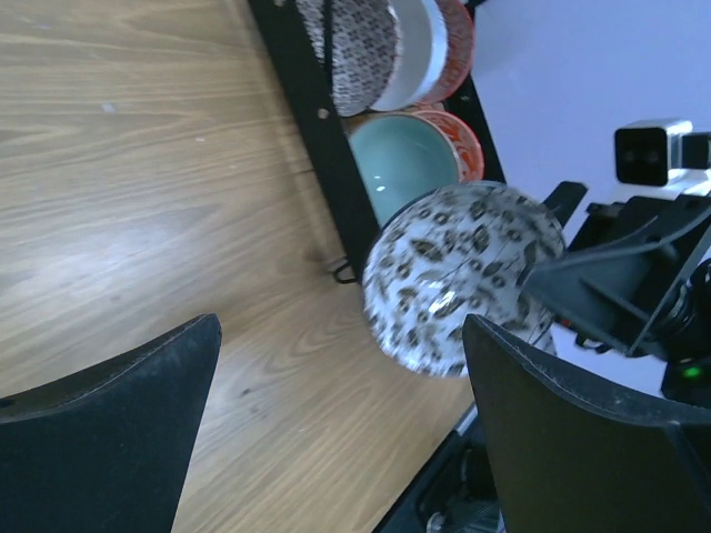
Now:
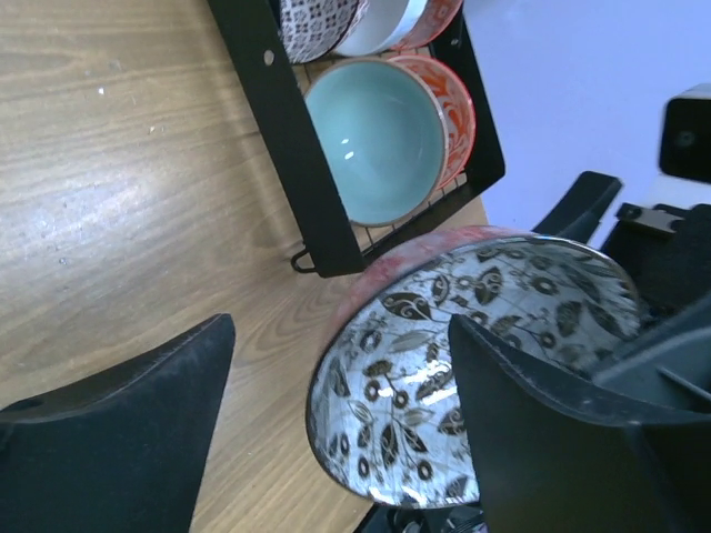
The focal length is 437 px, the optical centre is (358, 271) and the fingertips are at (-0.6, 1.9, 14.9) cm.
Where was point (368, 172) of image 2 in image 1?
[396, 201]
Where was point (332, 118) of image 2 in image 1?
[368, 158]
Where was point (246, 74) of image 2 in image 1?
[304, 125]
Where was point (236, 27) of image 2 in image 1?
[297, 90]
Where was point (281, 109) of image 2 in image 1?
[331, 150]
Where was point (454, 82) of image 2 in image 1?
[466, 130]
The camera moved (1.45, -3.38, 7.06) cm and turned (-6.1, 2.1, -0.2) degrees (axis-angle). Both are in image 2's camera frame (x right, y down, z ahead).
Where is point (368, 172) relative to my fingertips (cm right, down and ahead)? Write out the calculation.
In image 1: (396, 201)
Lens distortion: small
Corrected for the turn = (396, 201) rotated by (6.1, -2.1, 0.2) degrees = (381, 153)
Disparity in y = 153 − 172 = -19 px
Pixels from centre = 153 − 271 = -118 px
Depth = (focal length × move down − pixels from centre × move ahead) / disparity = (437 × (-3.38) − (-118) × 7.06) / (-19) = (-1477.06 − (-833.08)) / (-19) = -643.98 / (-19) = 33.9 cm
Right of the camera = (x − centre x) × depth / focal length = (368 − 358) × 33.9 / 437 = 0.8 cm
Down from the camera = (y − centre y) × depth / focal length = (172 − 271) × 33.9 / 437 = -7.7 cm
From the fingertips = (right, down, depth) − fingertips = (0.8, -7.7, 33.9) − (-0.6, 1.9, 14.9) = (1.4, -9.6, 19.0) cm
Between the fingers? no
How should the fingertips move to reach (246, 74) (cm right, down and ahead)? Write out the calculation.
In image 1: (304, 125)
Lens distortion: small
Corrected for the turn = (304, 125) rotated by (6.1, -2.1, 0.2) degrees = (286, 70)
Disparity in x = 286 − 246 = 40 px
Pixels from centre = 286 − 358 = -72 px
Depth = (focal length × move right − pixels from centre × move ahead) / disparity = (437 × 1.45 − (-72) × 7.06) / 40 = (633.65 − (-508.32)) / 40 = 1141.97 / 40 = 28.5 cm
Right of the camera ≈ -7.4 cm
Down from the camera ≈ -13.0 cm
From the fingertips = (right, down, depth) − fingertips = (-7.4, -13.0, 28.5) − (-0.6, 1.9, 14.9) = (-6.8, -14.9, 13.6) cm
Between the fingers? no
